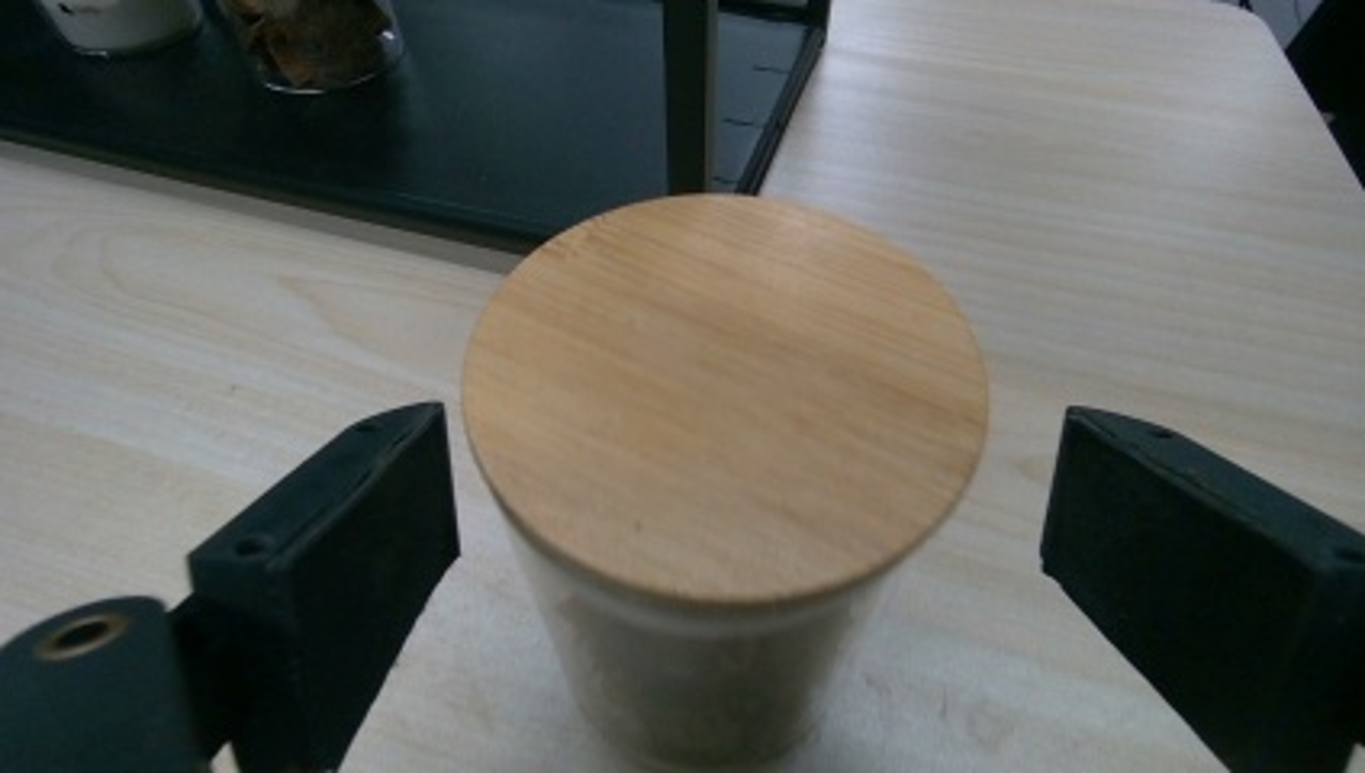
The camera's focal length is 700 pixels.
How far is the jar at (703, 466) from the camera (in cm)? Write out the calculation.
Physical span ≈ 6.0 cm
Edge pixels: (480, 321), (882, 582)
Apparent span = √((882 - 480)² + (582 - 321)²) = 479 px
Depth = focal length × physical span / apparent span = 700 × 6.0 / 479 = 8.8 cm
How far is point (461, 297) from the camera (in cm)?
22.2
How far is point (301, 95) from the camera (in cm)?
28.5
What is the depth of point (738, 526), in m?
0.076
